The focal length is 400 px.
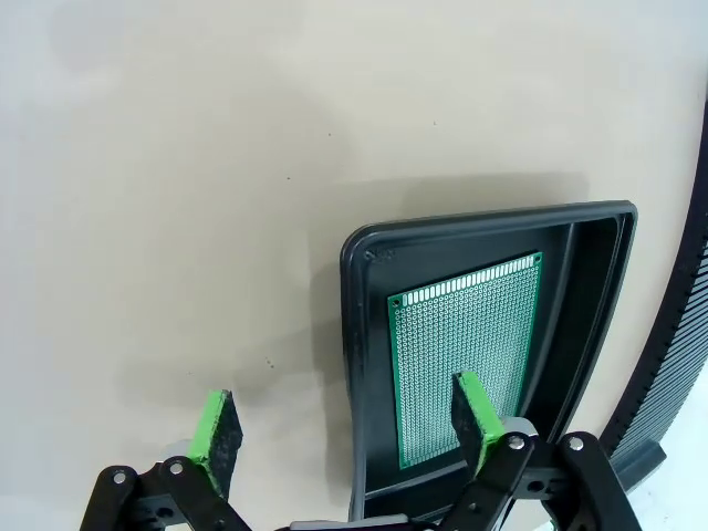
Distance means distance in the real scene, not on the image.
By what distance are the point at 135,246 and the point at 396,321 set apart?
0.100 meters

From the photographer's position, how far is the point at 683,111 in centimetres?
17.4

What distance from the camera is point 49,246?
101 mm

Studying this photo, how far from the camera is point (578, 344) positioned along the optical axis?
18.0cm

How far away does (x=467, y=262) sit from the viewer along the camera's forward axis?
160 mm

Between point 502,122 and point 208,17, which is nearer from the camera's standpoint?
point 208,17

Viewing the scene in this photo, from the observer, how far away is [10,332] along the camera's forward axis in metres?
0.105

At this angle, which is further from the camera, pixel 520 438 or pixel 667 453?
pixel 667 453

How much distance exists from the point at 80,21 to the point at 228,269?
3.65 inches

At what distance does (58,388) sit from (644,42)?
1.028 ft

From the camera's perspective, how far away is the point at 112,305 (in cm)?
11.6

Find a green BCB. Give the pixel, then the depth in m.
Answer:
(465, 337), 0.174 m

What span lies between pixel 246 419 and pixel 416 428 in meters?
0.087

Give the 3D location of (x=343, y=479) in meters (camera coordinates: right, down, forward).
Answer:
(-0.005, 0.111, 0.193)

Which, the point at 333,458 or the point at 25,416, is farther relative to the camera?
the point at 333,458

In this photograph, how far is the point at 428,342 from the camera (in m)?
0.168

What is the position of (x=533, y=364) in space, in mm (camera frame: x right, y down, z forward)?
(100, 52, 203)

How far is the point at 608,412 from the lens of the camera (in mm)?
293
